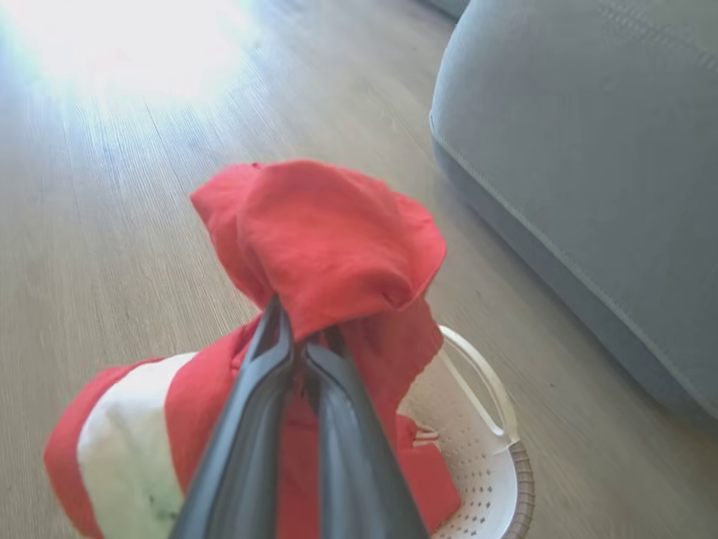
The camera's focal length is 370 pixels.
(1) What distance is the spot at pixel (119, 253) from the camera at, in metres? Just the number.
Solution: 0.577
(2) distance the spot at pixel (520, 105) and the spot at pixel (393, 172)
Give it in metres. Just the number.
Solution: 0.310
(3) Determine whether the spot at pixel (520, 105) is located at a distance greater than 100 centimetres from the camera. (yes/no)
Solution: no
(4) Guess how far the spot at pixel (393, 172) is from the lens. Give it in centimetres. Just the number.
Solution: 71.8
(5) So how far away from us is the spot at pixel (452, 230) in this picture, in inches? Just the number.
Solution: 25.2
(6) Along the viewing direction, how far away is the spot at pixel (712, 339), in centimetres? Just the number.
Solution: 35.1
